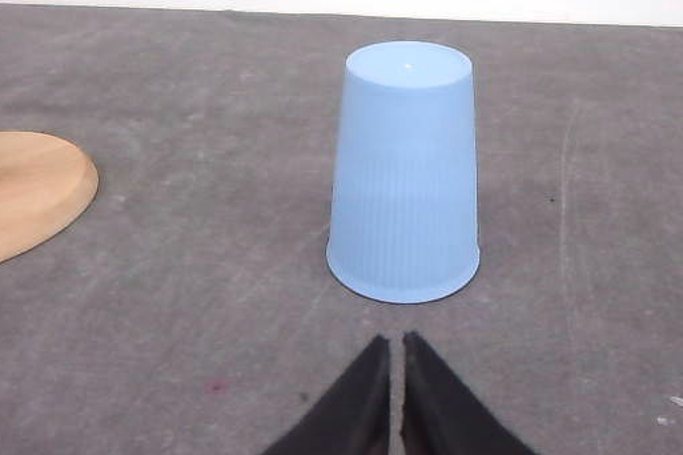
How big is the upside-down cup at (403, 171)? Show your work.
Real size ~ 12.6 cm
Edges: (403, 41), (403, 303)
Size in pixels = 303 - 41 = 262 px
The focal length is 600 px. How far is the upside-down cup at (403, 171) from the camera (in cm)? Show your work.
Distance = focal length * real size / size in pixels = 600 * 12.6 / 262 = 28.9 cm
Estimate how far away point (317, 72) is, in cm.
54.7
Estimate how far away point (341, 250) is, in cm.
30.2
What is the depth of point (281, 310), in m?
0.289
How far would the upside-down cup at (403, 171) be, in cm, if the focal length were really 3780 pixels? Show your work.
Distance = focal length * real size / size in pixels = 3780 * 12.6 / 262 = 181.8 cm
